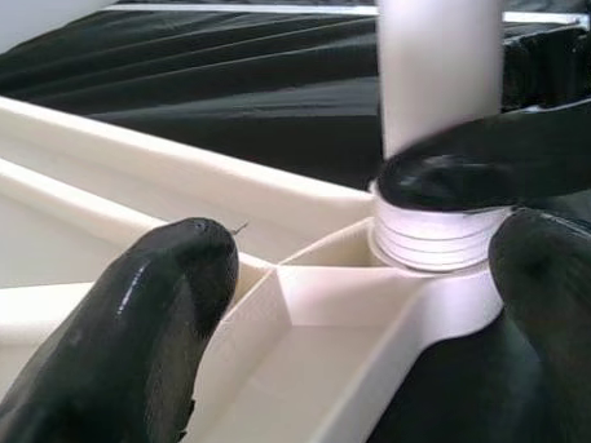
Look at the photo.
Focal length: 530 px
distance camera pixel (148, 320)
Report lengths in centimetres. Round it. About 7 centimetres.
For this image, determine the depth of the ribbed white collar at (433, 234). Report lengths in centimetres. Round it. About 18 centimetres.
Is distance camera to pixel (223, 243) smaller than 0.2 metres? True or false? True.
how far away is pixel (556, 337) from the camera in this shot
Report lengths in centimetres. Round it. About 8 centimetres.
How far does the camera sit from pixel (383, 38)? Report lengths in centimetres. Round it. About 17 centimetres.
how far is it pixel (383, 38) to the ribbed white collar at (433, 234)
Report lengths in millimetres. About 67 millimetres.
